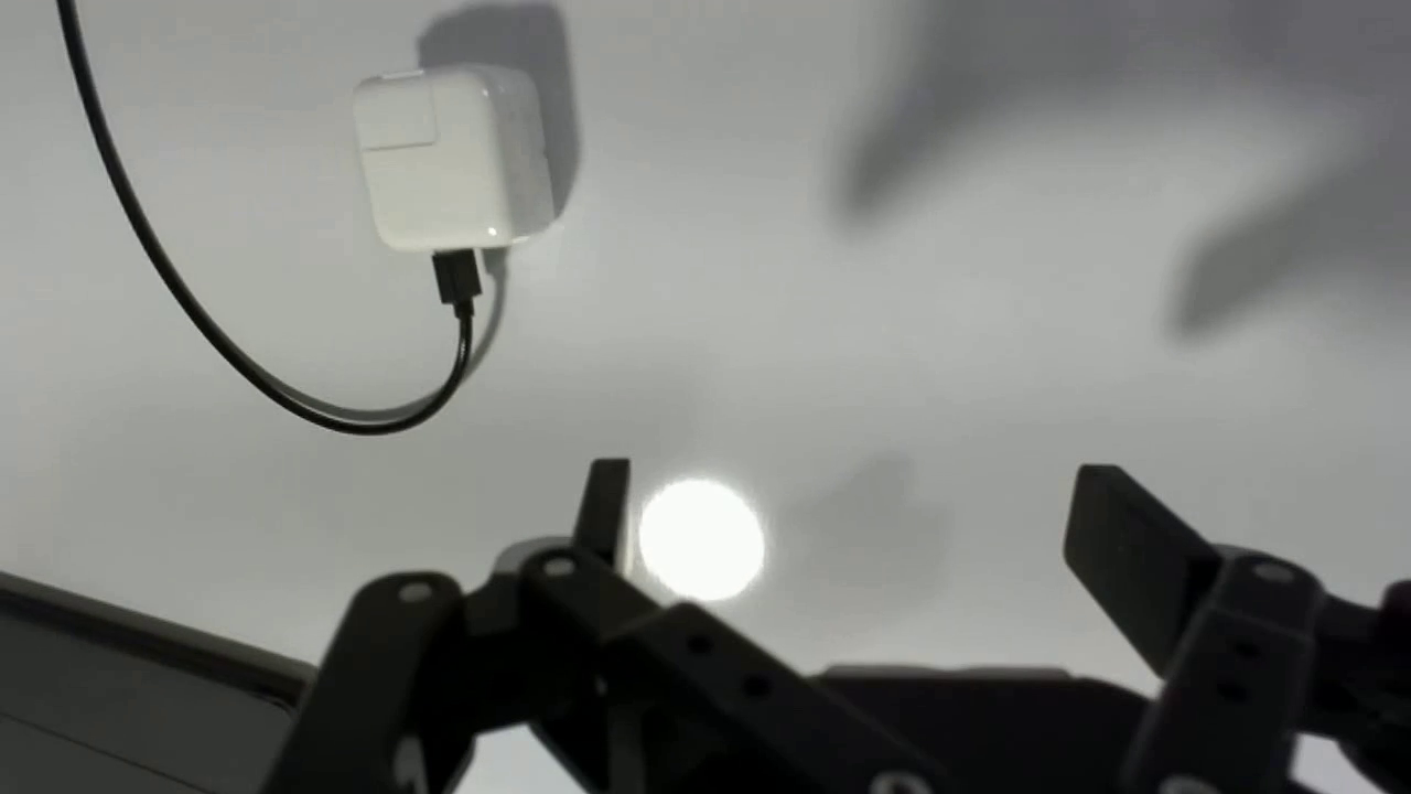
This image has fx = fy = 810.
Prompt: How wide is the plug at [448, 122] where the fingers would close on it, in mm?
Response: 49 millimeters

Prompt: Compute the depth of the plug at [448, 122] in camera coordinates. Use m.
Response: 0.205 meters

